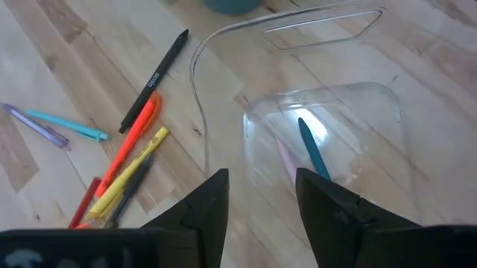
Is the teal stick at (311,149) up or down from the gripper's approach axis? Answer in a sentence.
For pointing at the teal stick at (311,149), the required vertical shift in the end effector's frame is down.

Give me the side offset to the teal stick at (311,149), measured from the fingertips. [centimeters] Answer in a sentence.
I need to move sideways to line up with the teal stick at (311,149), and the move is 5.8 centimeters to the right.

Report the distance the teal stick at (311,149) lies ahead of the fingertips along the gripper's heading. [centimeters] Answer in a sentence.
Moving straight along its axis, the tool tip reaches the level of the teal stick at (311,149) after 11.6 centimeters.

